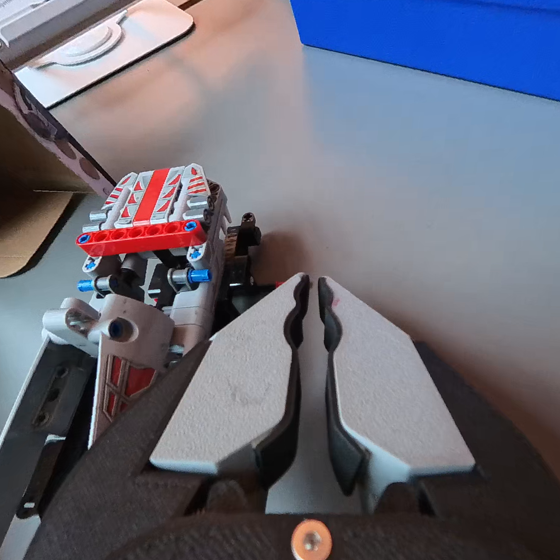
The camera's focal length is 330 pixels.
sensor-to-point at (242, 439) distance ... 6.7 cm
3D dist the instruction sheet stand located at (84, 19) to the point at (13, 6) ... 4.7 cm
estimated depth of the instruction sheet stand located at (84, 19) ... 32.6 cm
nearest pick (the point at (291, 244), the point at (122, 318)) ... the point at (122, 318)
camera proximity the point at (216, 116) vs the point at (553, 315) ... the point at (553, 315)
